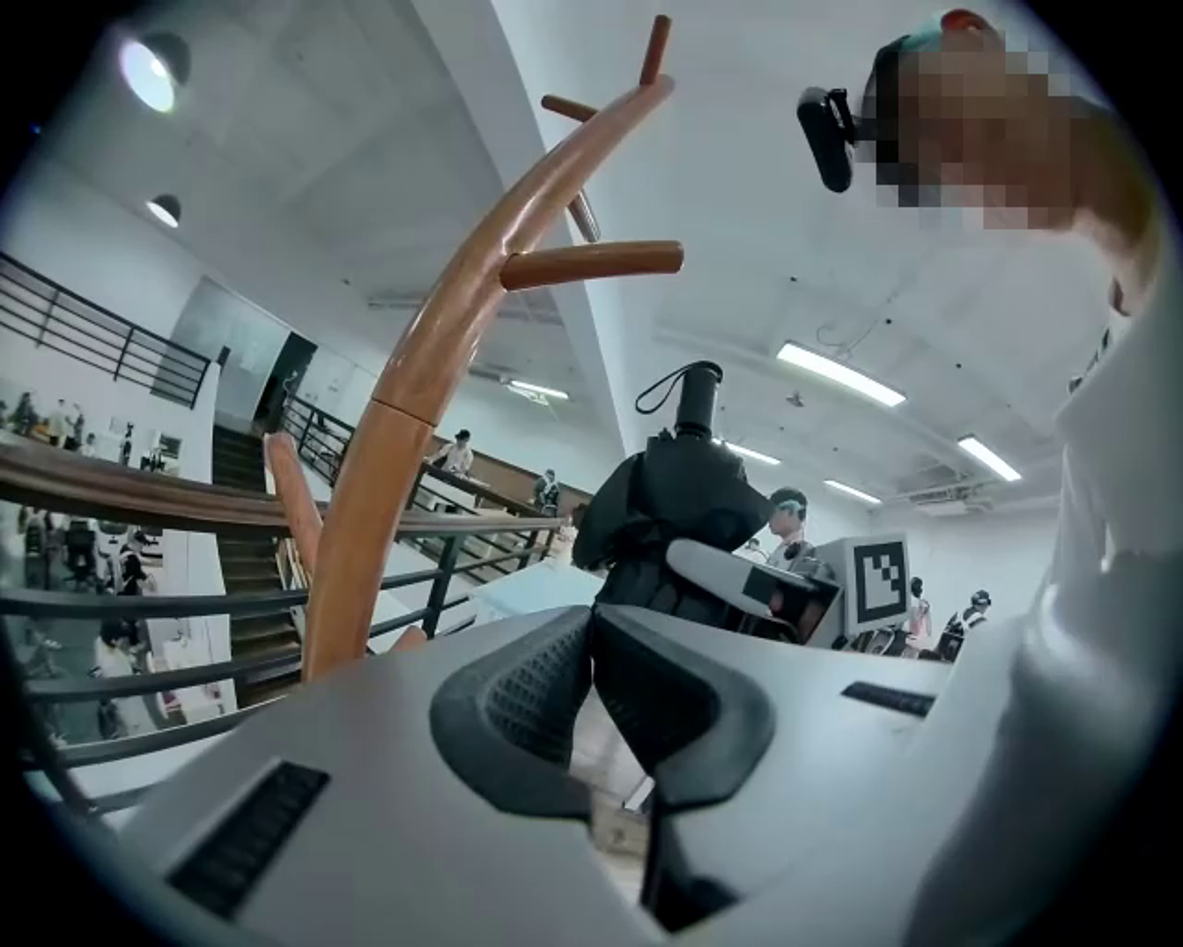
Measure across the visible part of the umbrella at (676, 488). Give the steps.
Physical size ≈ 12.4 cm
Edges: (613, 471), (772, 515)
Size in pixels = √((772 - 613)² + (515 - 471)²) = 165 px
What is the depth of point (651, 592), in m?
0.174
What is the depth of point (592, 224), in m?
0.233
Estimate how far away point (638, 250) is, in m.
0.121
